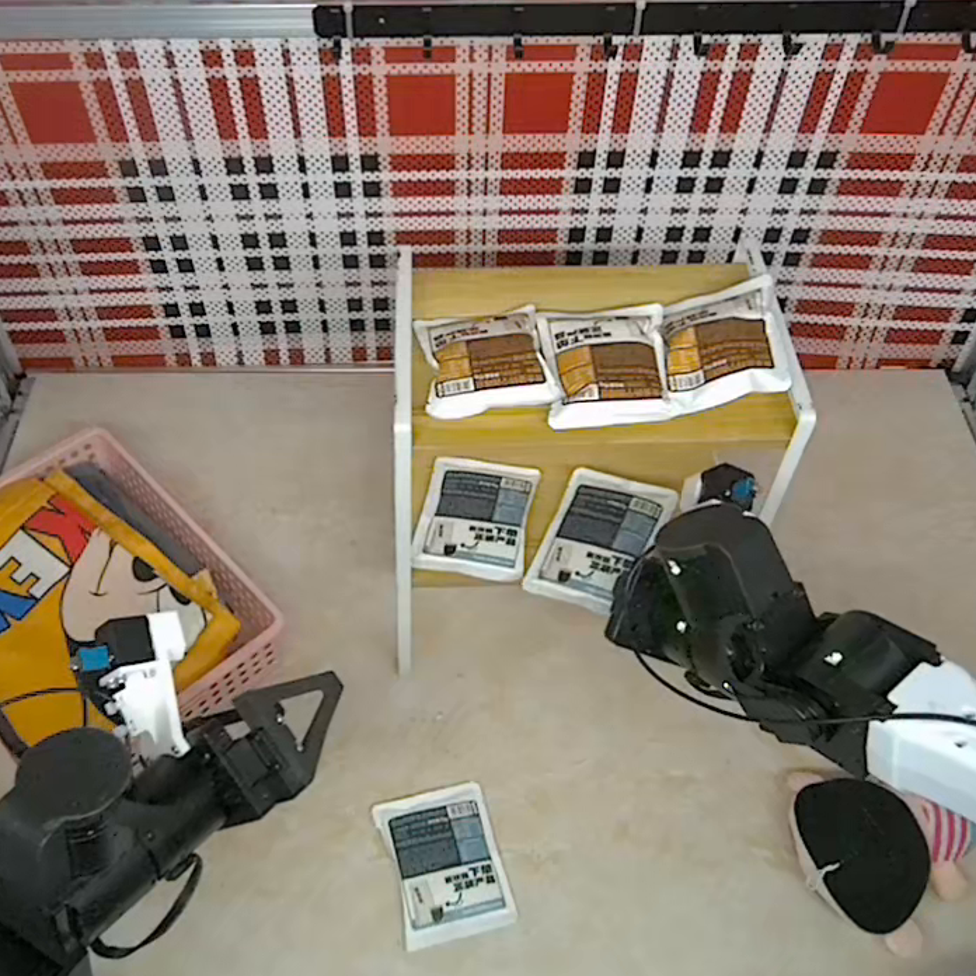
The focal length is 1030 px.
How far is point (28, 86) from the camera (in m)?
0.988
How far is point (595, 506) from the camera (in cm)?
87.5
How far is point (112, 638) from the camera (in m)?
0.622
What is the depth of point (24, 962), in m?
0.515
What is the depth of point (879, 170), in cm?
108.1
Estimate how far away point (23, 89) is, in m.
0.987
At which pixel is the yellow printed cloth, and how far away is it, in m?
(13, 588), 0.953 m
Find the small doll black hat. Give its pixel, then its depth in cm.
(868, 860), 77.8 cm
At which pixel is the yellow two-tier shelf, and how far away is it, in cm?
(551, 408), 73.0 cm
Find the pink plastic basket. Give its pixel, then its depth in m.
(96, 457), 1.089 m
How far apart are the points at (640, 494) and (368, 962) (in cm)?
44.0
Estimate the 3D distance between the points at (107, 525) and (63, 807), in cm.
52.0
